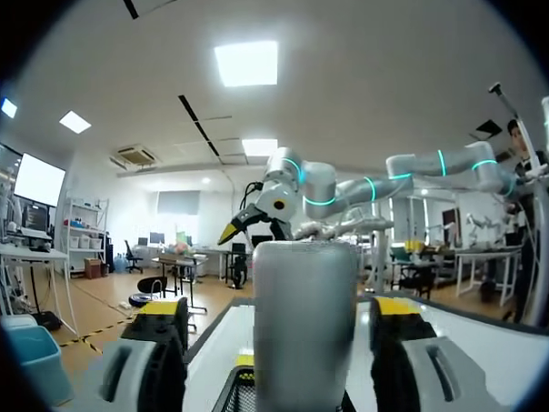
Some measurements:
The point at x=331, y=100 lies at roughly 2.05 m from the camera.
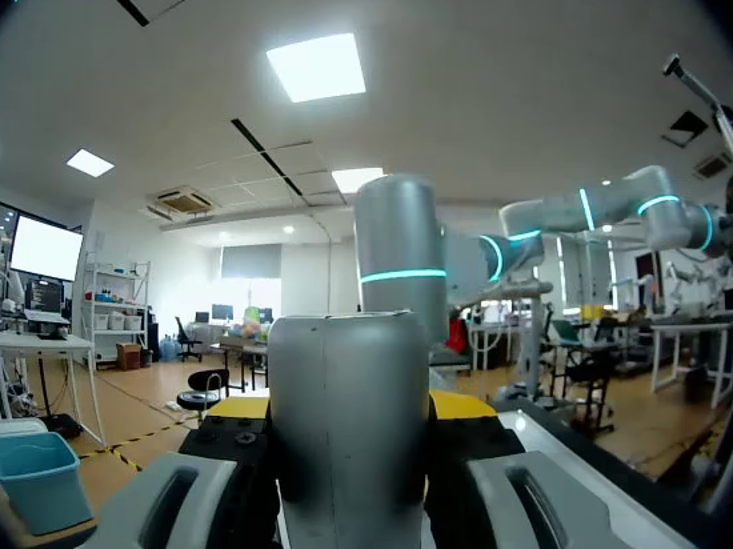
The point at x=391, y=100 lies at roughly 1.95 m from the camera.
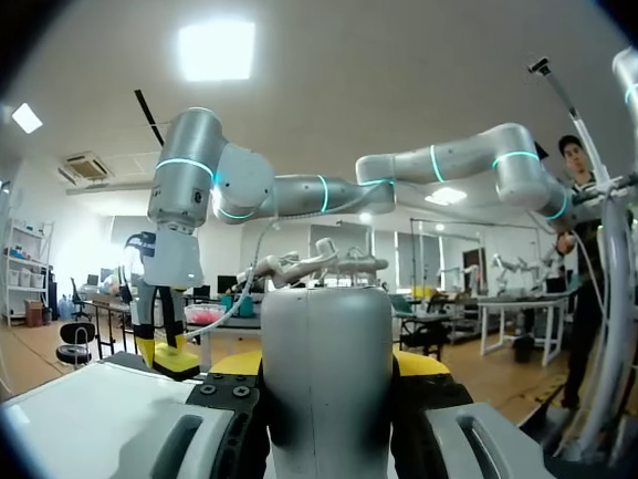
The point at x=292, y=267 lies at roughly 1.47 m from the camera.
